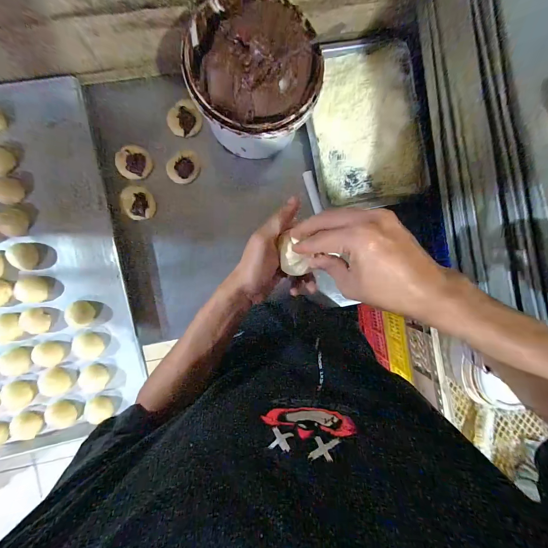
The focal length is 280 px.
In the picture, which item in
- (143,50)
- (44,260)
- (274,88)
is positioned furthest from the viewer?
(44,260)

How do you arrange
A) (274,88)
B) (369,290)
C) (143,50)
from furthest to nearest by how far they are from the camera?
(143,50)
(274,88)
(369,290)

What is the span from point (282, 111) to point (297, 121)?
0.03 m

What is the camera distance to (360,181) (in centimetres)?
62.9

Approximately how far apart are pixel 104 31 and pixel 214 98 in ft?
0.79

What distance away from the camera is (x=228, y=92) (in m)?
0.44

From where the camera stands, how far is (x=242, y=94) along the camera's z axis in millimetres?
443

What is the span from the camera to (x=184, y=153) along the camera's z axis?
59.1cm

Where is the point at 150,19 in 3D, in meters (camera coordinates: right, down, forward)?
(-0.210, -0.432, 0.468)

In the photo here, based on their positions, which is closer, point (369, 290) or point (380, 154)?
point (369, 290)

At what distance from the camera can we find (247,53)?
417mm

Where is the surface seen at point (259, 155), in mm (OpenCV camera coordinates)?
(-32, -262, 609)

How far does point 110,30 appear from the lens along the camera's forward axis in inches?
18.77

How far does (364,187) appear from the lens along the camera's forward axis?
2.071 feet

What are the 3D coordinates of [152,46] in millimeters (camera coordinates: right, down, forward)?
(-229, -428, 519)

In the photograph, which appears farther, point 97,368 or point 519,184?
point 97,368

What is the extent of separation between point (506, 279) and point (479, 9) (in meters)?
0.40

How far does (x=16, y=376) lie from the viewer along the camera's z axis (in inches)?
22.92

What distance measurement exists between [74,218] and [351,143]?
623 mm

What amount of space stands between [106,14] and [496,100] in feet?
2.03

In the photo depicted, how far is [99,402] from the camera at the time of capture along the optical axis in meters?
0.59

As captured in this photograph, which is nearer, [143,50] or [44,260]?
[143,50]

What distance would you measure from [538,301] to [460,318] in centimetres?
25.9
